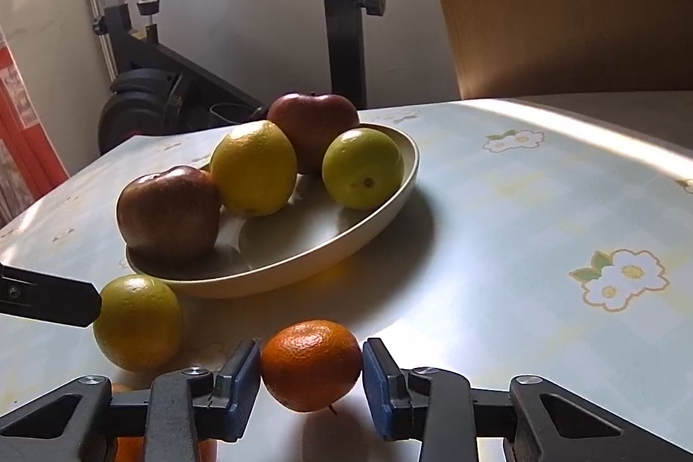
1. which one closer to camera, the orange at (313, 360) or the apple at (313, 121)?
orange
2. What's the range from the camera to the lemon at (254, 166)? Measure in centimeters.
28.6
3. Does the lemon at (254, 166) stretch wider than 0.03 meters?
Yes.
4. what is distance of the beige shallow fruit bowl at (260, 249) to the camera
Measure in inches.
11.2
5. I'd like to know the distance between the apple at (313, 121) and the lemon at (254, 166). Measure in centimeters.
5.9
